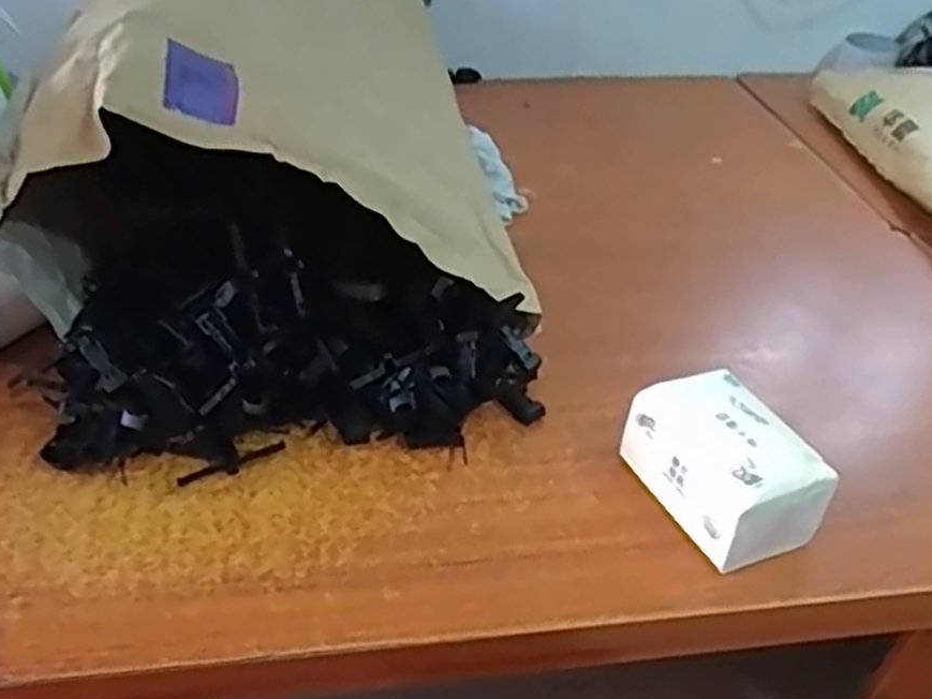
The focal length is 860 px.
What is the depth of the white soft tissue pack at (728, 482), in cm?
63.6
